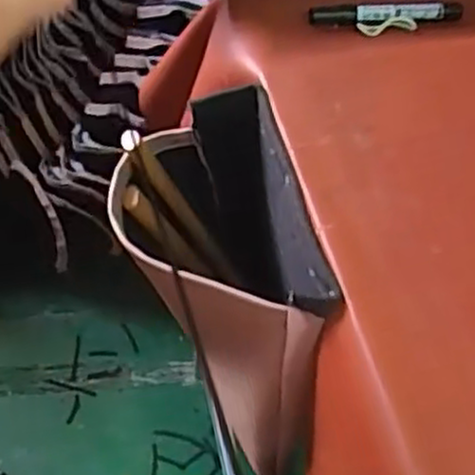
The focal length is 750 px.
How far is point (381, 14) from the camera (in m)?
0.647
